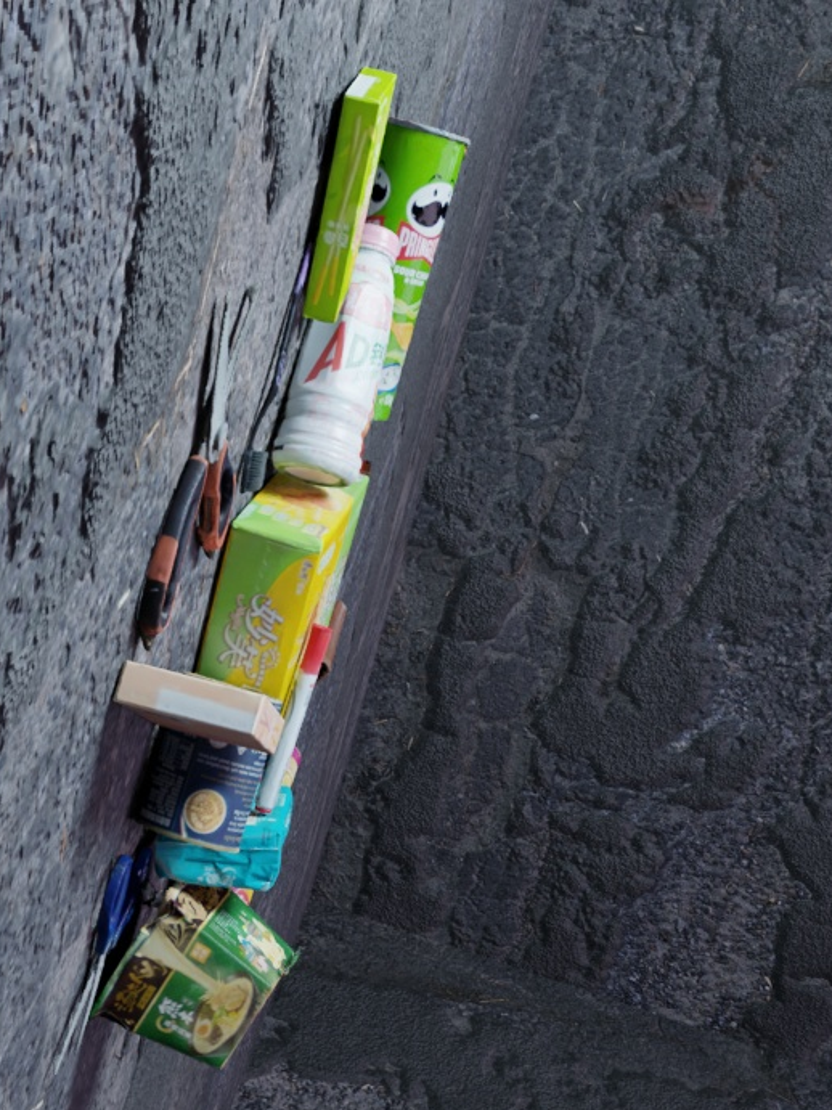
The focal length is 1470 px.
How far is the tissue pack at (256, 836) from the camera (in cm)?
112.3
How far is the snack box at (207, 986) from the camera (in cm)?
110.1
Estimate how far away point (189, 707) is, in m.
0.891
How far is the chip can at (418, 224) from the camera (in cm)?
119.1
